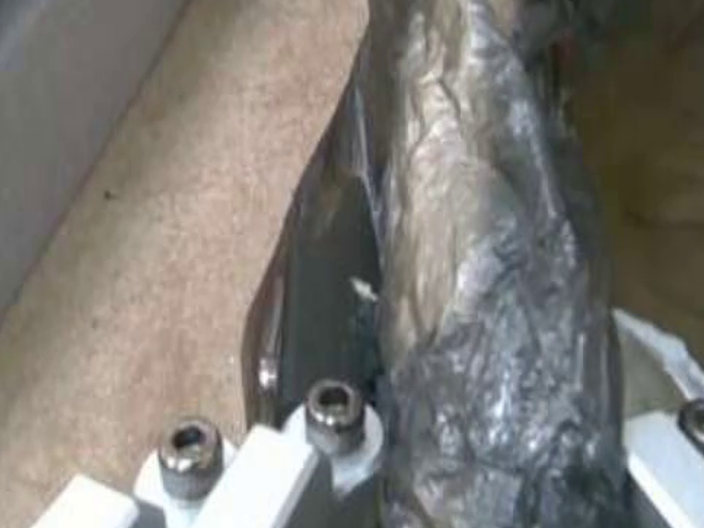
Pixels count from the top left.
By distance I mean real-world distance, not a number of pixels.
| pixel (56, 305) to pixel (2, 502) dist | 15cm |
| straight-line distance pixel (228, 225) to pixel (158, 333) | 11cm |
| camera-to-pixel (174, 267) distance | 67cm |
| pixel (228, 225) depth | 70cm |
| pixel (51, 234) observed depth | 68cm |
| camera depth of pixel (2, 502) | 56cm |
